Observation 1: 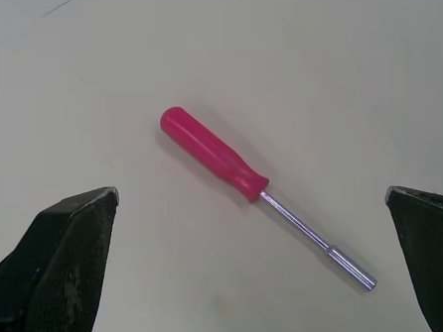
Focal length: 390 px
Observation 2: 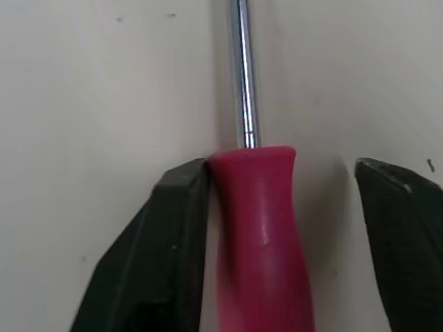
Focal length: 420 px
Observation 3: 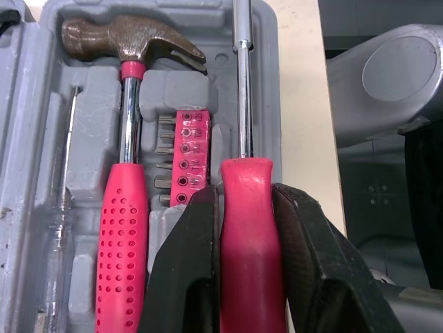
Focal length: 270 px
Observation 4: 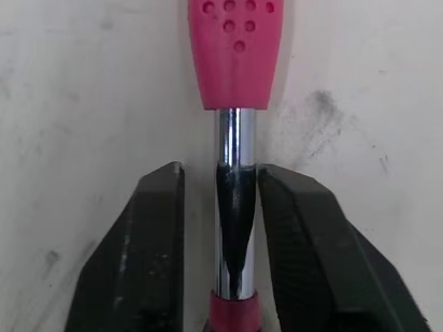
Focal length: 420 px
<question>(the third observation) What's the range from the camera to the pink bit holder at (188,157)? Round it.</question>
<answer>5 inches</answer>
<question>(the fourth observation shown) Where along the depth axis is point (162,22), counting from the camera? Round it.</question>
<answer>4 inches</answer>
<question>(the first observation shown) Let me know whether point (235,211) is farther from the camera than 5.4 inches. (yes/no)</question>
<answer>Yes</answer>
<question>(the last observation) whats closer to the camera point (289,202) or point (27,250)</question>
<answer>Point (289,202)</answer>
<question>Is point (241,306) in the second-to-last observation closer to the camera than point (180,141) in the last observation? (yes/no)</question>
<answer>Yes</answer>
